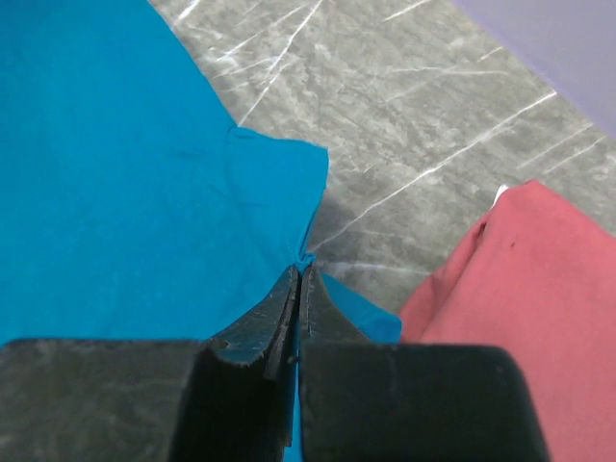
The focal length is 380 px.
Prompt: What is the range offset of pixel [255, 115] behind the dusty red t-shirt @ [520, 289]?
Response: 0.06 metres

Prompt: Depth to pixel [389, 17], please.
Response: 0.37 metres

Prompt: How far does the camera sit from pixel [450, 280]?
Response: 0.30 metres

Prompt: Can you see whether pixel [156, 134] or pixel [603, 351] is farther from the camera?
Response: pixel [156, 134]

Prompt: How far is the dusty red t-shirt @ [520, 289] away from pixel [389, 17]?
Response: 0.28 metres

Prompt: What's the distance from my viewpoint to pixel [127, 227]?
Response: 0.32 metres

